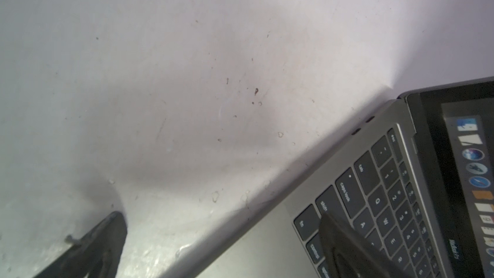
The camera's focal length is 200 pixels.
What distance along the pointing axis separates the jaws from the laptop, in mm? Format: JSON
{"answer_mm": 53}

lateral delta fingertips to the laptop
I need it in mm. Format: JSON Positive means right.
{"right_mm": 149}

